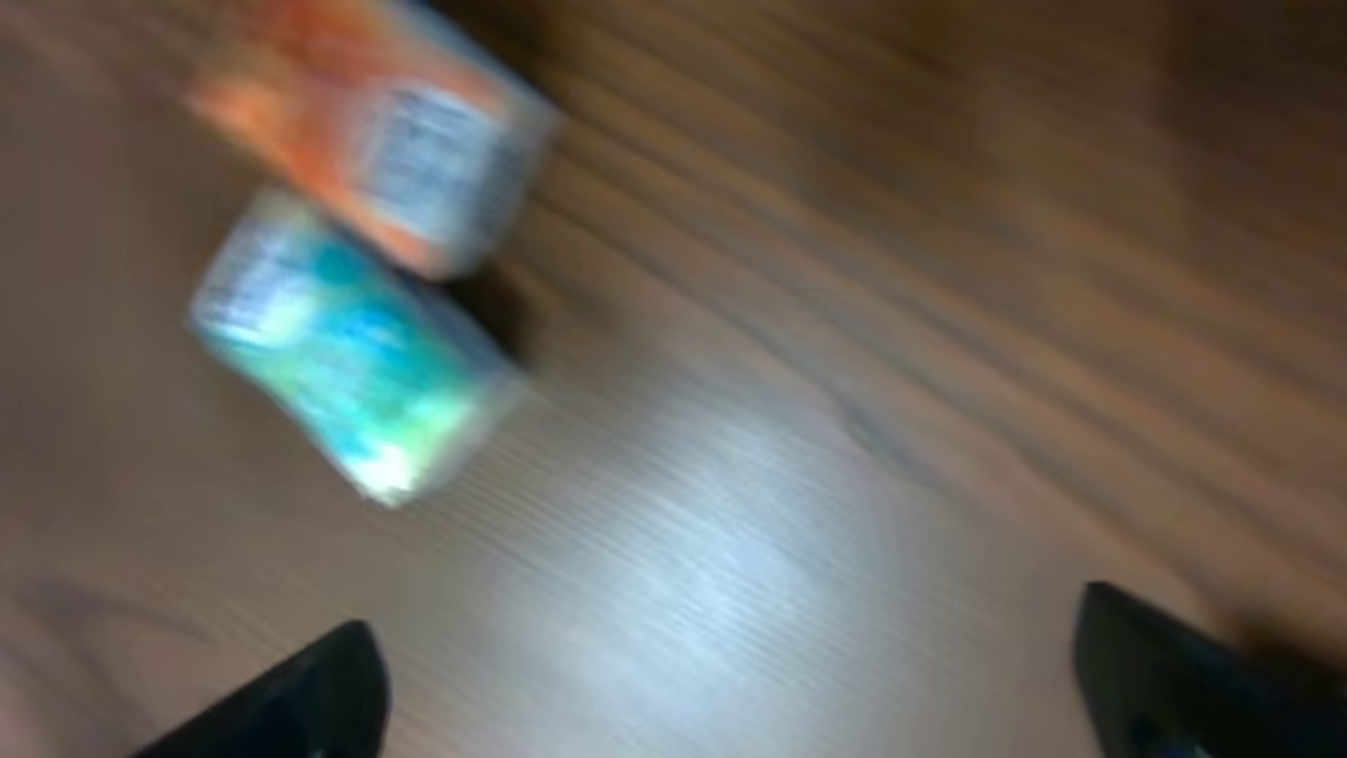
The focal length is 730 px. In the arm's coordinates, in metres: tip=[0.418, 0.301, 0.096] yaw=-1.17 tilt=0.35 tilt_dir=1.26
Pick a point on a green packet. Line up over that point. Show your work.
Green packet: at (380, 366)
Where the gripper would land: (815, 453)
Error right in the image ≈ -0.109 m
Error up in the image ≈ 0.023 m
Image right, in the arm's axes = (cos(yaw), sin(yaw)) = (cos(-1.17), sin(-1.17)) = (0.390, -0.921)
Image up, in the arm's axes = (-sin(yaw), cos(yaw)) = (0.921, 0.390)
Move = error right × image right + error up × image up = -0.109 × (0.390, -0.921) + 0.023 × (0.921, 0.390) = (-0.021, 0.109) m
Goal = tip + move = (0.418, 0.301) + (-0.021, 0.109) = (0.397, 0.410) m
Distance to move = √((-0.021)² + 0.109²) = 0.111 m
Lined up before moving (within 0.02 m)? 0.111 ≥ 0.02, so no
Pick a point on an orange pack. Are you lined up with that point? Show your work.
Orange pack: at (349, 88)
Where the gripper would land: (815, 453)
Error right in the image ≈ -0.112 m
Error up in the image ≈ 0.092 m
Image right, in the arm's axes = (cos(yaw), sin(yaw)) = (cos(-1.17), sin(-1.17)) = (0.390, -0.921)
Image up, in the arm's axes = (-sin(yaw), cos(yaw)) = (0.921, 0.390)
Move = error right × image right + error up × image up = -0.112 × (0.390, -0.921) + 0.092 × (0.921, 0.390) = (0.041, 0.139) m
Goal = tip + move = (0.418, 0.301) + (0.041, 0.139) = (0.459, 0.440) m
Distance to move = √(0.041² + 0.139²) = 0.145 m
Lined up (within 0.02 m)? 0.145 ≥ 0.02, so no
